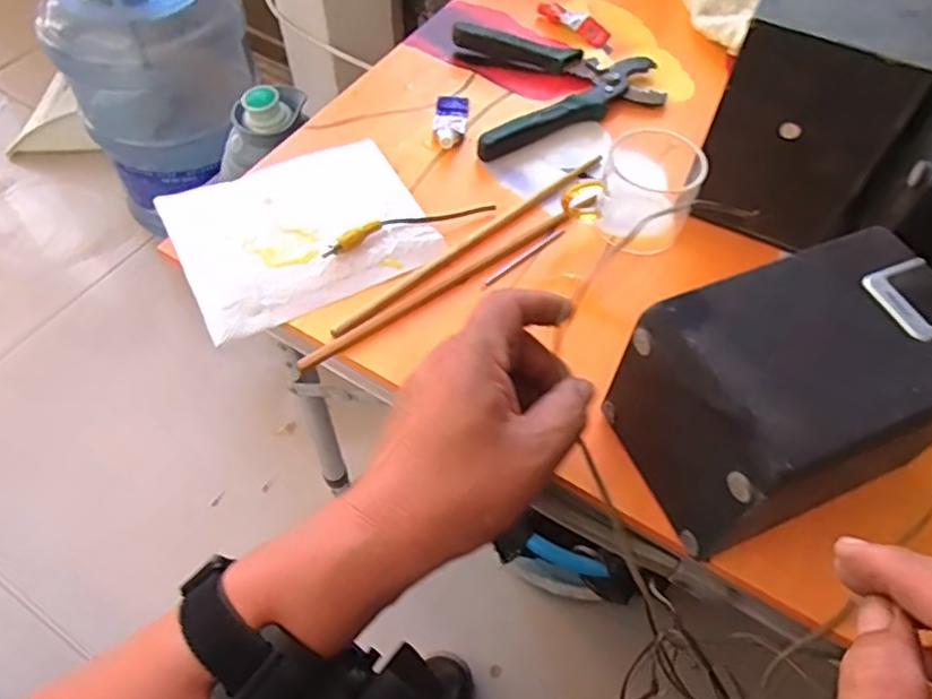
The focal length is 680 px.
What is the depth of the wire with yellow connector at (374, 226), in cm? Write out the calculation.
Opposite edges: (322, 254), (496, 205)
Actual size parallel to the image plane ≈ 11.6 cm
Size in the image = √((496 − 322)² + (254 − 205)²) = 181 px
Distance = focal length × actual size / size in the image = 680 × 11.6 / 181 = 43.6 cm
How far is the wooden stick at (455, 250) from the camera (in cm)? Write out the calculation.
Opposite edges: (331, 335), (600, 156)
Actual size parallel to the image plane ≈ 21.0 cm
Size in the image = √((600 − 331)² + (335 − 156)²) = 323 px
Distance = focal length × actual size / size in the image = 680 × 21.0 / 323 = 44.2 cm
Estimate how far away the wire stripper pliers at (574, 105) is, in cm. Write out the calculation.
Opposite edges: (461, 58), (649, 58)
Actual size parallel to the image plane ≈ 14.4 cm
Size in the image = 649 − 461 = 188 px
Distance = focal length × actual size / size in the image = 680 × 14.4 / 188 = 52.1 cm
